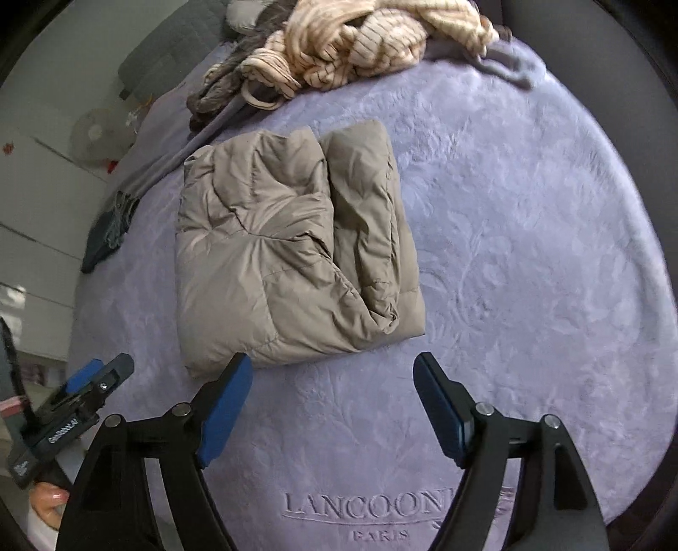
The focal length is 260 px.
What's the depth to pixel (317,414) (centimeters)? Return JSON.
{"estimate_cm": 26.3}
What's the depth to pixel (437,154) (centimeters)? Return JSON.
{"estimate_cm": 29.1}
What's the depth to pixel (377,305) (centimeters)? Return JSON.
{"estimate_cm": 18.5}
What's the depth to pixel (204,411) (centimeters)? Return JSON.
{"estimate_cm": 7.3}
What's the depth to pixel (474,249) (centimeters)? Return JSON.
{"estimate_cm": 24.8}
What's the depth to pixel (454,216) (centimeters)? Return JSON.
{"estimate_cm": 26.5}
